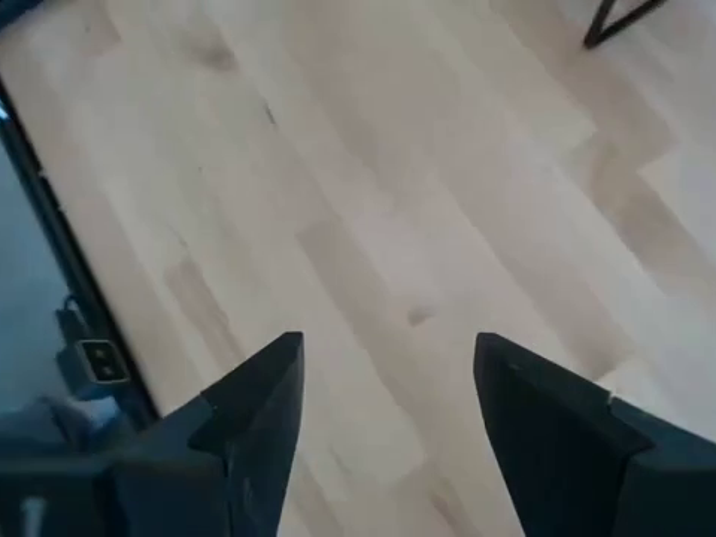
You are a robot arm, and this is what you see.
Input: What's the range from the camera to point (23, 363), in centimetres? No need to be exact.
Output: Roughly 46 cm.
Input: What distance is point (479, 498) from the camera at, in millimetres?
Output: About 383 mm from the camera.
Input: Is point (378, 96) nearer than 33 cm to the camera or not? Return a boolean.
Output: False
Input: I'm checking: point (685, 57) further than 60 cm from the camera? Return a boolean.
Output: False
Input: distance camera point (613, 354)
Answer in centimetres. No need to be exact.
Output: Its depth is about 39 cm.
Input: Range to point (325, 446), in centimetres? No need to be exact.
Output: I'd say 41 cm.
